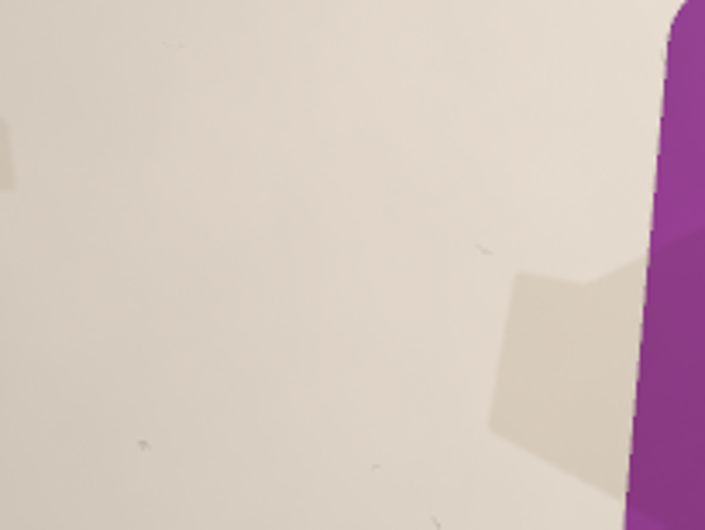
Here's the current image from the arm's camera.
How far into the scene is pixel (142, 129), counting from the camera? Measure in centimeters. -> 26.5 cm
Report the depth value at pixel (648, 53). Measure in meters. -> 0.238 m
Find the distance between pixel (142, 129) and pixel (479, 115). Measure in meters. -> 0.097 m
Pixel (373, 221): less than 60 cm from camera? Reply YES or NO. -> YES
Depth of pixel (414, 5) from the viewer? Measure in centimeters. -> 25.0 cm
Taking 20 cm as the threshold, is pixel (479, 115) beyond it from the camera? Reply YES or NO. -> YES
